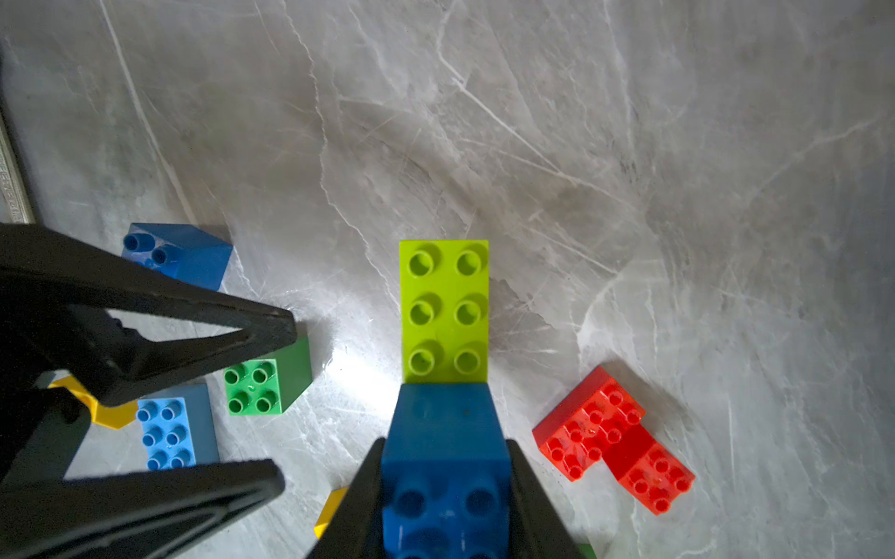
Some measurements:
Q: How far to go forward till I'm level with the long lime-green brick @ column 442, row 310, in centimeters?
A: 3.2
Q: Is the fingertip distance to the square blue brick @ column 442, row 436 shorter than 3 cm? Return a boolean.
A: true
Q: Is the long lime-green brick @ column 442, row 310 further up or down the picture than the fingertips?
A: up
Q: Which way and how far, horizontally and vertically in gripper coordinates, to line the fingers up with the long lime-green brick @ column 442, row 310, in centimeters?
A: left: 0.2, then up: 2.9
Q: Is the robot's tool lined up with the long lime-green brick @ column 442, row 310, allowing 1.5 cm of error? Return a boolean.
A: false
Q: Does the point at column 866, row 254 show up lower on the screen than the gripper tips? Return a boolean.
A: false
